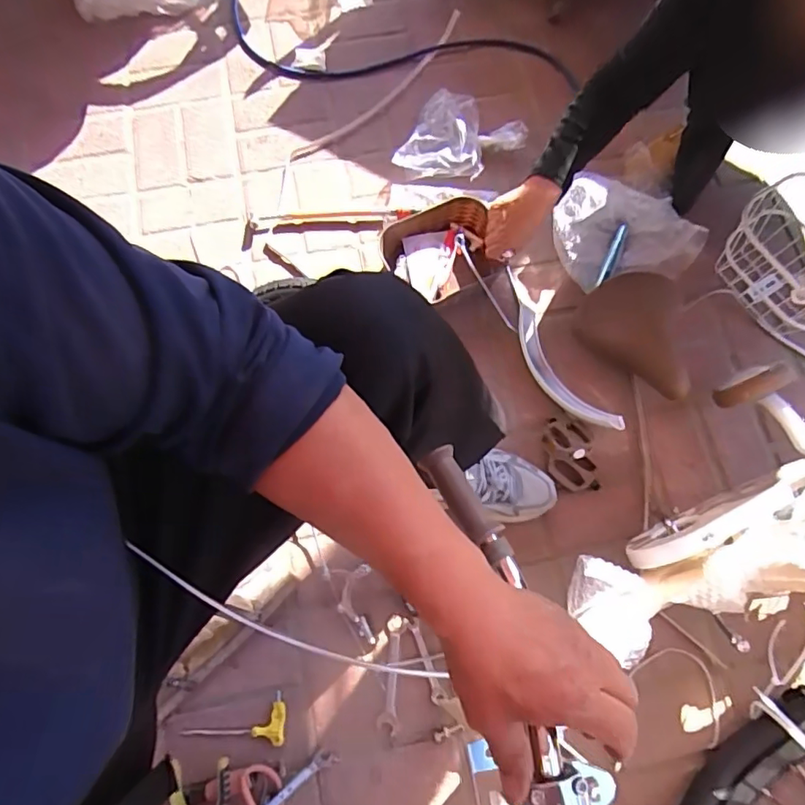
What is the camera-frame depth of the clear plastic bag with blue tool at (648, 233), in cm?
93.4
